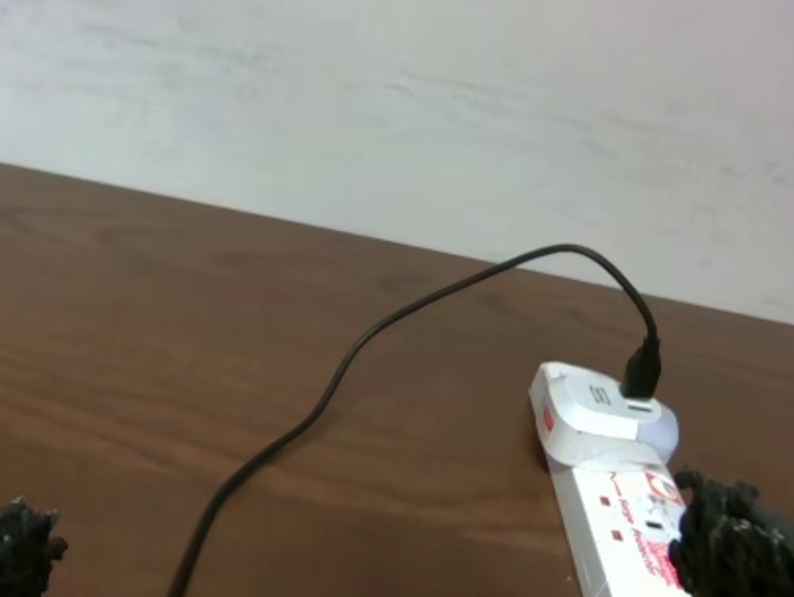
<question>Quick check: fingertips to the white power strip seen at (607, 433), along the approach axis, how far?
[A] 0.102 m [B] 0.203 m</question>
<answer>B</answer>
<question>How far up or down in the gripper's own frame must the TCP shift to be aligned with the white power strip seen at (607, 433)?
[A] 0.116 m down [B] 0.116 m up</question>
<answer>A</answer>
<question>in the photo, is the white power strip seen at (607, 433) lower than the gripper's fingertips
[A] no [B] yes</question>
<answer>A</answer>
